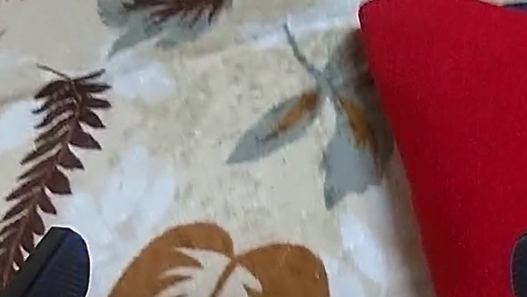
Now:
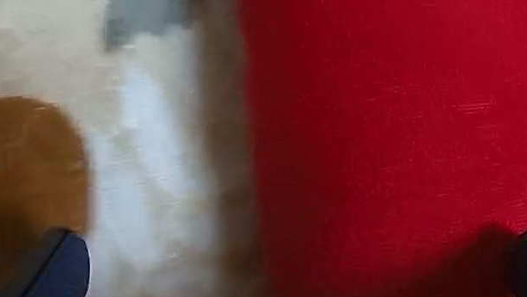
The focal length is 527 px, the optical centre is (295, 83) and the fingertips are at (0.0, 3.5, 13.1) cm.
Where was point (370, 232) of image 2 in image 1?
[502, 285]
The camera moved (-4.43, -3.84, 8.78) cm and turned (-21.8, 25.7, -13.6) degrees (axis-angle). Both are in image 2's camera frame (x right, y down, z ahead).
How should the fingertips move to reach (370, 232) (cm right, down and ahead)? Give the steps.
Same point in image 1: (502, 285)
Lens distortion: too large to triangulate
Estimated depth ~ 11.6 cm
Right of the camera = (x - centre x) * depth / focal length = (370 - 295) * 11.6 / 527 = 1.7 cm
Down from the camera = (y - centre y) * depth / focal length = (232 - 83) * 11.6 / 527 = 3.3 cm
Offset = (right, down, depth) - fingertips = (1.7, 3.3, 11.6) - (0.0, 3.5, 13.1) = (1.7, -0.2, -1.5) cm
Would closing now pinch that exact spot? yes
